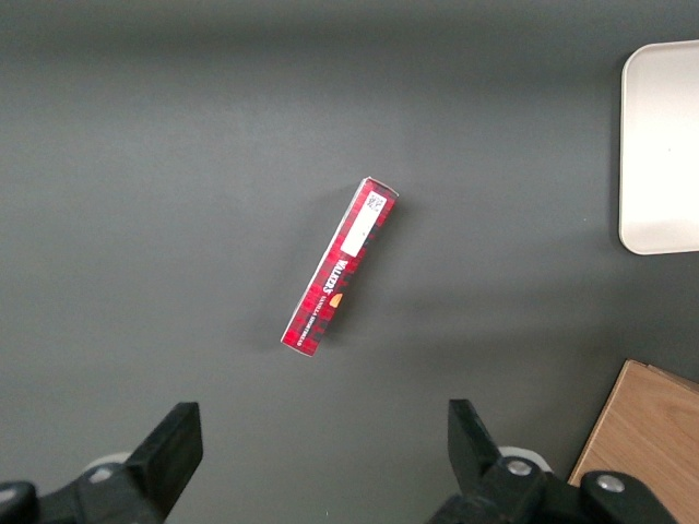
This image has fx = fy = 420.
viewer distance to pixel (x=263, y=221):
55 cm
estimated depth of pixel (x=39, y=257):
56 cm
pixel (x=277, y=221) z distance from camera:
55 cm
camera depth of pixel (x=660, y=227):
56 cm
pixel (x=144, y=230) depth value:
55 cm
pixel (x=673, y=412) depth from viewpoint:
50 cm
pixel (x=241, y=461) z distance from camera:
60 cm
